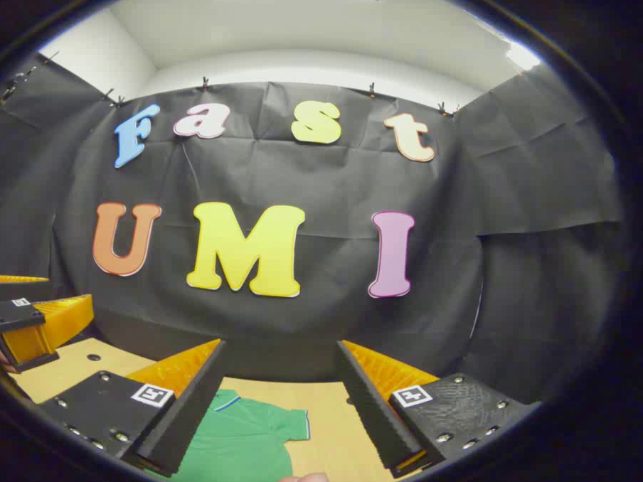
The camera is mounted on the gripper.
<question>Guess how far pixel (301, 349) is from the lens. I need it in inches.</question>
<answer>Estimated at 25.1 inches.</answer>
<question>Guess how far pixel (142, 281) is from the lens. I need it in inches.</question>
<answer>Estimated at 21.8 inches.</answer>
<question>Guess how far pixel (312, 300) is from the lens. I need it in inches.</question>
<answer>Estimated at 26.0 inches.</answer>
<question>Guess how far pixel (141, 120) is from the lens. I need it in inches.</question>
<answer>Estimated at 24.9 inches.</answer>
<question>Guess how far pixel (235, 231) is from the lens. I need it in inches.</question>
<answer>Estimated at 25.9 inches.</answer>
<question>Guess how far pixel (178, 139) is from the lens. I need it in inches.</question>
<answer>Estimated at 25.6 inches.</answer>
